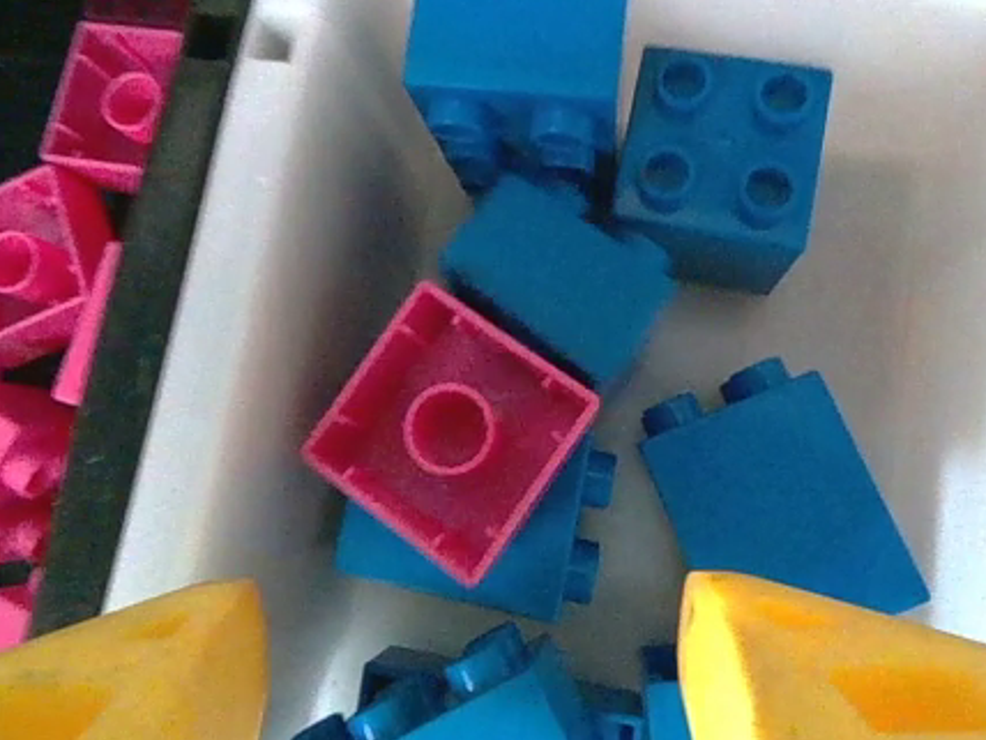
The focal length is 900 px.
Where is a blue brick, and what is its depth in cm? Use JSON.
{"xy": [724, 139], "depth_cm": 14.4}
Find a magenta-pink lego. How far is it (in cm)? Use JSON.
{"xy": [452, 427], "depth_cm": 13.0}
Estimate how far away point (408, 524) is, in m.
0.124
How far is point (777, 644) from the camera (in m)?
0.073
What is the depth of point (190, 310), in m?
0.118
